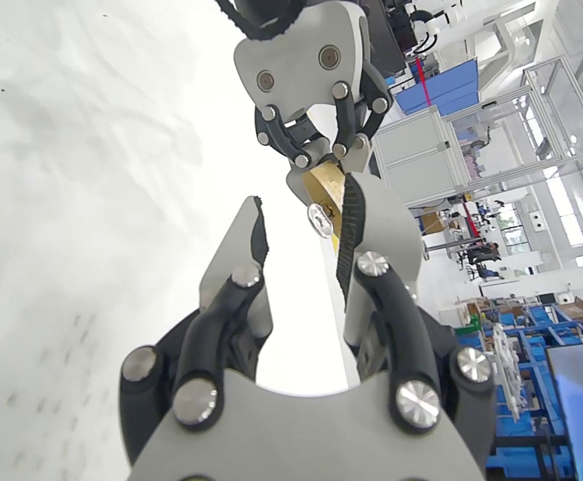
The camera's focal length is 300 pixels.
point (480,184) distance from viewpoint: 8.9 feet.
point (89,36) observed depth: 0.8 feet.
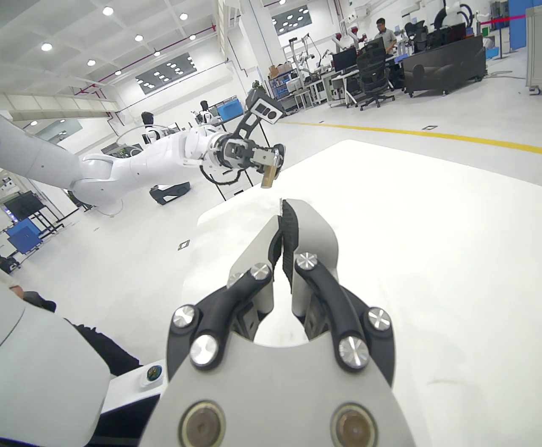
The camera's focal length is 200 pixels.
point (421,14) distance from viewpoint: 10.3 feet.
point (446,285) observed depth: 0.7 feet.
